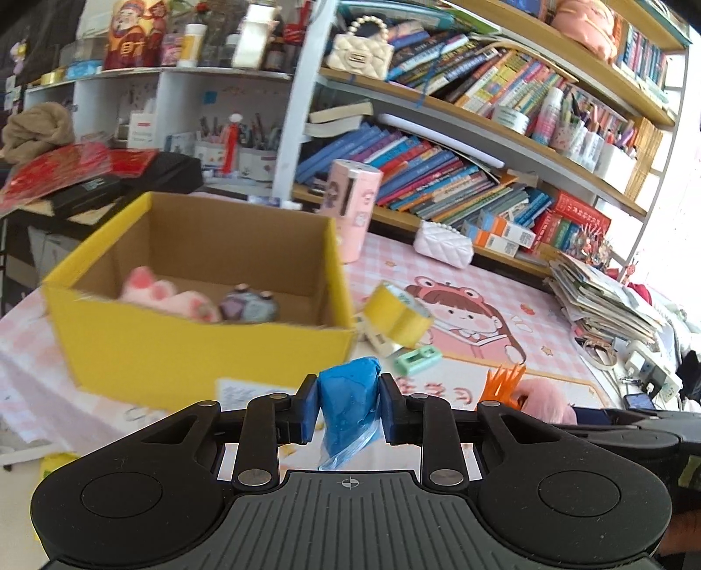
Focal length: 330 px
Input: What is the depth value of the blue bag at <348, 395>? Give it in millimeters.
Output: Roughly 124 millimeters
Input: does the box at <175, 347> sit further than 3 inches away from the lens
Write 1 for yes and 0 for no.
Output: 1
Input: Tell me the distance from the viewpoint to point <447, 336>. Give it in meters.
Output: Roughly 0.445 meters
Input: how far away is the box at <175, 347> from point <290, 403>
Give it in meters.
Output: Roughly 0.134 meters
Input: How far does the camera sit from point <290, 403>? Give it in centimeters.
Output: Roughly 10.2 centimeters
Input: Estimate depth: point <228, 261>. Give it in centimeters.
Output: Roughly 38.4 centimeters
